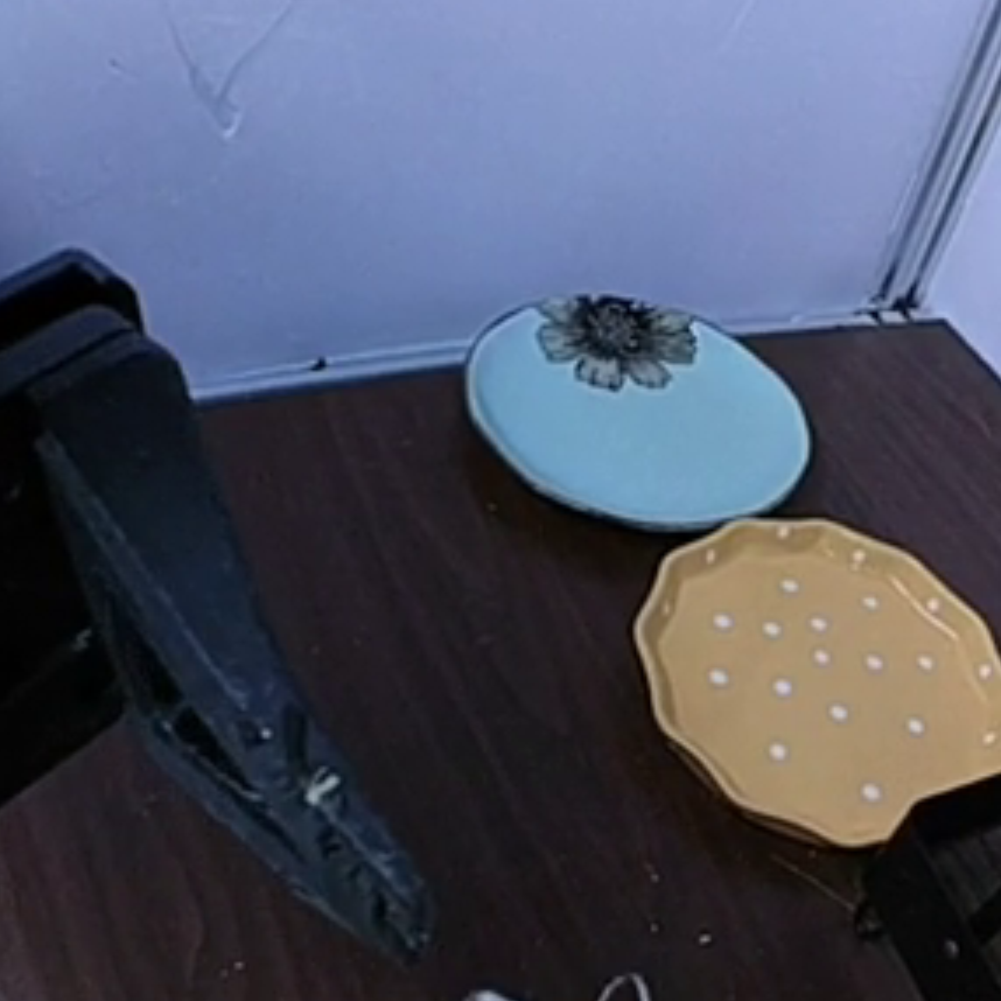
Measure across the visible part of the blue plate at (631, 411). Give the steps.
Real size ~ 19.9 cm
Edges: (468, 363), (806, 465)
Size in the image = sqrt((806 - 468)**2 + (465 - 363)**2) = 353 px
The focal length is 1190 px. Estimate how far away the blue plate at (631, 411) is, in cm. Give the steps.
Depth = focal length * real size / size in the image = 1190 * 19.9 / 353 = 67.1 cm
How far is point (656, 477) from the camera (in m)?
0.644
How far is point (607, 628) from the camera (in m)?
0.575
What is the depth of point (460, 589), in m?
0.573
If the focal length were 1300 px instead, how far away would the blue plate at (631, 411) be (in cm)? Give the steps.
Depth = focal length * real size / size in the image = 1300 * 19.9 / 353 = 73.3 cm
